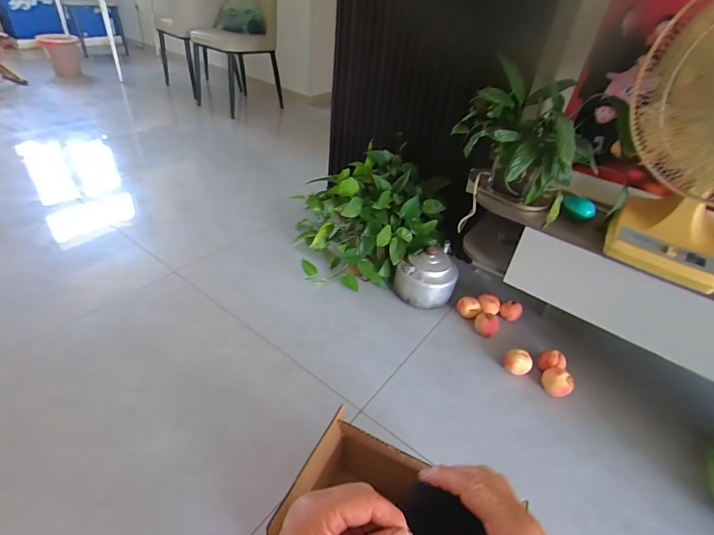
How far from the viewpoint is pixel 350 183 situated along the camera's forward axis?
127.2cm

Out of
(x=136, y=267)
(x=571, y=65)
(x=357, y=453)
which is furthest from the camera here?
(x=136, y=267)

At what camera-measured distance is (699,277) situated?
850mm

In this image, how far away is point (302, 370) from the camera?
41.35 inches

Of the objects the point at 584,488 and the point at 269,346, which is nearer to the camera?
the point at 584,488

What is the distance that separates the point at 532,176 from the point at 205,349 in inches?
39.07

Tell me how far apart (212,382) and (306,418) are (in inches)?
10.71

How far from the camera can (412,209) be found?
1271 mm

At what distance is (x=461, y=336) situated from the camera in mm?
1195

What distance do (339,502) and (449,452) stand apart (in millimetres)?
703

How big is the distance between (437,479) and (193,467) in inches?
28.21

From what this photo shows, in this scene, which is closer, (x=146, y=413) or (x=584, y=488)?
(x=584, y=488)

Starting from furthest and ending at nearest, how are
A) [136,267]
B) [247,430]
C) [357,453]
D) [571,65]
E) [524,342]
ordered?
[136,267], [524,342], [571,65], [247,430], [357,453]

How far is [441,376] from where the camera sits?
3.496ft

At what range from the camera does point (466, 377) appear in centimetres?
106.0

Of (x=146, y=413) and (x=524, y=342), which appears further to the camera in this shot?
(x=524, y=342)

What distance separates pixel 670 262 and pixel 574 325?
0.36 m

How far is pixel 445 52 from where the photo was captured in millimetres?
1260

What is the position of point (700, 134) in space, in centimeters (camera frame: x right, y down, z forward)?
(68.1, -26.4, 77.3)

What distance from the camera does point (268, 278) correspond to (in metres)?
1.34

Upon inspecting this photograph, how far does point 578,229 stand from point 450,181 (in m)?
0.48

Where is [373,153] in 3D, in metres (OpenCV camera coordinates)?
(0.059, -0.408, 1.392)

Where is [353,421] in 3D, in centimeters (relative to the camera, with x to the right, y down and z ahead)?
(-0.8, 37.1, 93.7)
